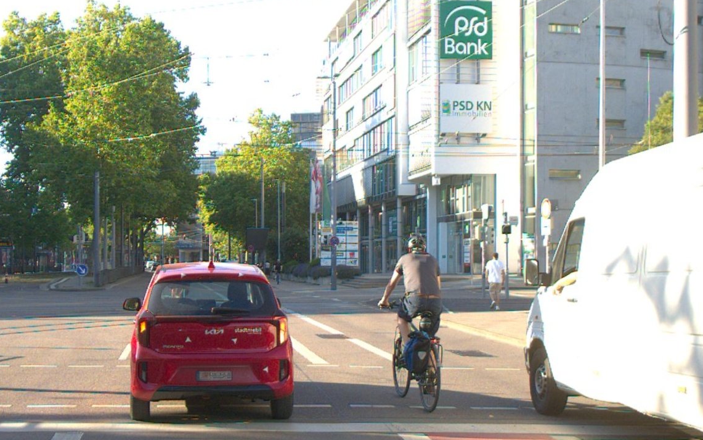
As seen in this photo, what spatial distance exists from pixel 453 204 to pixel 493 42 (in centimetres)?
1104

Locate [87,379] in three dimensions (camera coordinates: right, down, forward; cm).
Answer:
(-340, 197, 1260)

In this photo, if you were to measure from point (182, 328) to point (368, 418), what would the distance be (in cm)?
223

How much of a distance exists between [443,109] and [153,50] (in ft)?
83.5

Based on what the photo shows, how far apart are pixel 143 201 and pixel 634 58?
32.3 metres

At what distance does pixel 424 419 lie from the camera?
9.94 meters

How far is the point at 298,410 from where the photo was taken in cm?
983

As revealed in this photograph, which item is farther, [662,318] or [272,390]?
[272,390]

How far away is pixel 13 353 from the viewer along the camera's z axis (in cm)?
1613

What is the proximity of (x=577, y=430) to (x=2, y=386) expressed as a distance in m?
6.75

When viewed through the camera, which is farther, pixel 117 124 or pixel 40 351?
pixel 117 124

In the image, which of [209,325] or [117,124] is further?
[117,124]

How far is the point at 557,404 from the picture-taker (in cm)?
1035

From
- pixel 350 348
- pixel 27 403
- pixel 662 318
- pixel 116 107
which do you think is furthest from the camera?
pixel 116 107

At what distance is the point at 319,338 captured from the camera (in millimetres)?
20043

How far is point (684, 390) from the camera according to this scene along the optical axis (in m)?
7.74

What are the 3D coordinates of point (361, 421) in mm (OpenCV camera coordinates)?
(103, 1882, 9737)

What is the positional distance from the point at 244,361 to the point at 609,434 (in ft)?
11.3

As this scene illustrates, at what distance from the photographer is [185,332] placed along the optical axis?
905 cm

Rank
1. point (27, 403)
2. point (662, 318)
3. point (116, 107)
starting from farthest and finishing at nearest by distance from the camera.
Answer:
point (116, 107)
point (27, 403)
point (662, 318)

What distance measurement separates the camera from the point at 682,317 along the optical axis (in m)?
7.75

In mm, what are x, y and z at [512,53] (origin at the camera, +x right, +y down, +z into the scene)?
(10705, -10572, 68054)

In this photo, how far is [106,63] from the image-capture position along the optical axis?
202 ft
